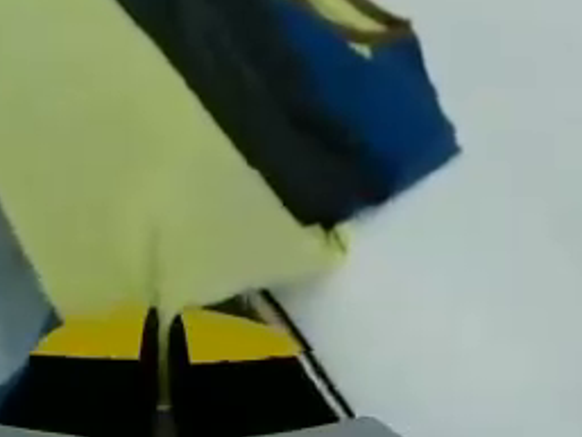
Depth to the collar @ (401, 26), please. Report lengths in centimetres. Around 41.7 cm.
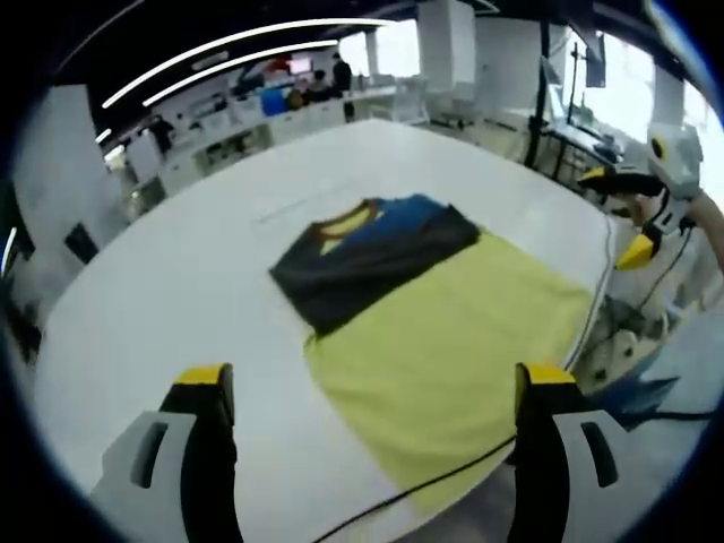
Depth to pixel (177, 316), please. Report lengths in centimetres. Around 31.4 cm.
